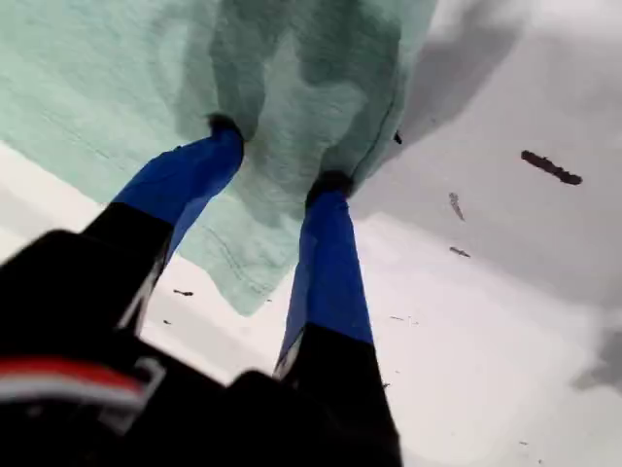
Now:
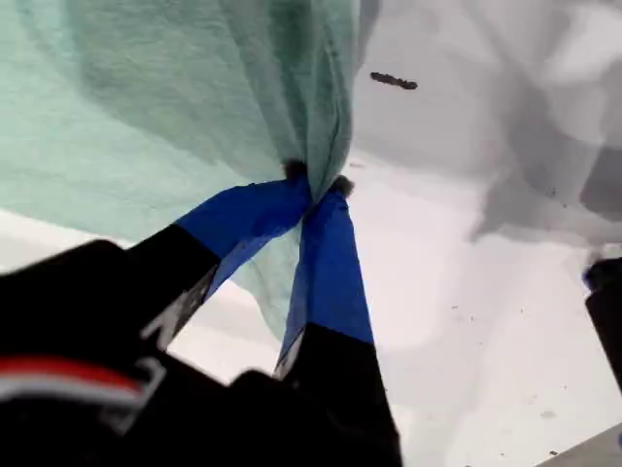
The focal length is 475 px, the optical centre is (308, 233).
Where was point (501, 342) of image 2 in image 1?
out of view
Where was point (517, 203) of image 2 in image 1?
out of view
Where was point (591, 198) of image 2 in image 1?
out of view
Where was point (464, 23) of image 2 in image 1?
out of view
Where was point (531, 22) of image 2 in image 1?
out of view
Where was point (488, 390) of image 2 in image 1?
out of view
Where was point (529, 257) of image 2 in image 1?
out of view
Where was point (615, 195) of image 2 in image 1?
out of view
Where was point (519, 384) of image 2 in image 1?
out of view
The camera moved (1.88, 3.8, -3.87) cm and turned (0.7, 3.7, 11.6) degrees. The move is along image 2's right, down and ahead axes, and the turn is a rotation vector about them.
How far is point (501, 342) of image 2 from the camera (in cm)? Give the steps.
Same point in image 1: out of view, so can't triangulate
Estimated depth ≈ 27.2 cm
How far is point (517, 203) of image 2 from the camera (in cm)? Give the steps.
Same point in image 1: out of view, so can't triangulate
Estimated depth ≈ 20.7 cm
